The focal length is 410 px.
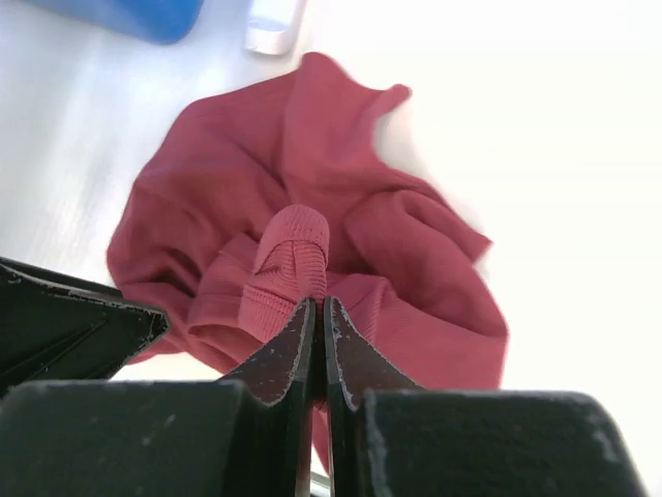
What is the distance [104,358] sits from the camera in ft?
0.591

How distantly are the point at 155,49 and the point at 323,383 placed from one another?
0.950ft

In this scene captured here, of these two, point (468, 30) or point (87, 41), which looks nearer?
point (468, 30)

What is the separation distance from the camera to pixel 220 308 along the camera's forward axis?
24.1cm

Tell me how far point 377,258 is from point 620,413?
0.610ft

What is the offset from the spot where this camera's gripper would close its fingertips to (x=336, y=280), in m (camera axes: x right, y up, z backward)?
(0.007, 0.003, -0.098)

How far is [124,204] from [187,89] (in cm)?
9.5

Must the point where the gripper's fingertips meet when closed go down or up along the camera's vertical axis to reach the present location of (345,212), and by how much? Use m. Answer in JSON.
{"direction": "up", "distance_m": 0.046}

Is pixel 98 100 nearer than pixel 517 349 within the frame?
No

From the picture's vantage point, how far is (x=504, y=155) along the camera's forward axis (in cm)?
26.7

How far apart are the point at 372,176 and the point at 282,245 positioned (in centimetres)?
9.5

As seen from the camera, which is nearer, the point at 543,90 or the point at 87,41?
the point at 543,90

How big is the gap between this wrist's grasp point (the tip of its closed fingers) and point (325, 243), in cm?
2.8

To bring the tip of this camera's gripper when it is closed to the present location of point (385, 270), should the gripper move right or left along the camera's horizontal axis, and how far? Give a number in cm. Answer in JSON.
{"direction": "right", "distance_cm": 3.7}

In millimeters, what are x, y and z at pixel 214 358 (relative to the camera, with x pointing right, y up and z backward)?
(-74, -68, -256)

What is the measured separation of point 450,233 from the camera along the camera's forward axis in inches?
9.86

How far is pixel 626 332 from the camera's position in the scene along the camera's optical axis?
0.844 feet

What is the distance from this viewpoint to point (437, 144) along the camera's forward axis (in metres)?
0.272

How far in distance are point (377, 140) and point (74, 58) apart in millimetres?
234

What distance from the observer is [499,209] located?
267mm

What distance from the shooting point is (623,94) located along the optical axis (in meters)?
0.261

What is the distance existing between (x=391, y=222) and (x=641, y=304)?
172mm

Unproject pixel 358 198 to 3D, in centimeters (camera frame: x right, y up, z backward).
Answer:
(1.8, 3.5, -26.3)

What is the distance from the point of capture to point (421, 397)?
1.30 inches

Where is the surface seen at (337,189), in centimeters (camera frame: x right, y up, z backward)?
(0.4, 3.9, -25.9)
